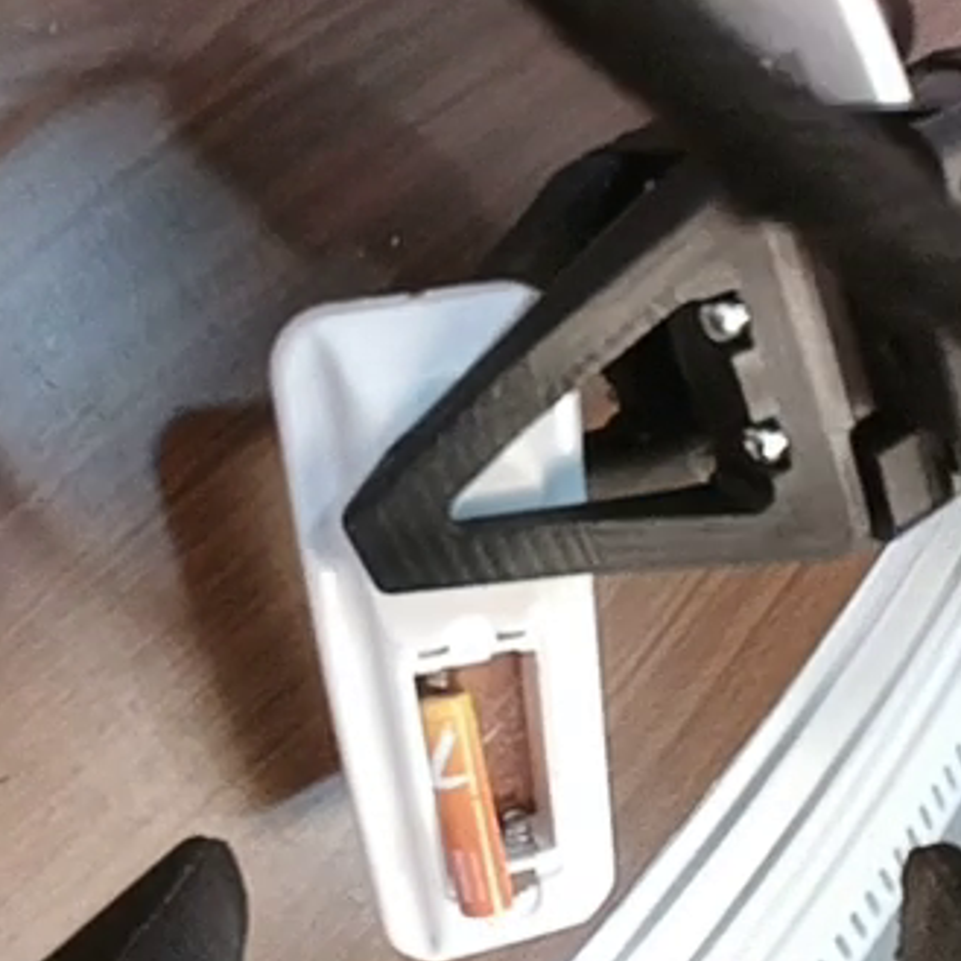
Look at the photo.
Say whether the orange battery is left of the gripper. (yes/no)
yes
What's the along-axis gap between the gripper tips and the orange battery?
5.9 cm
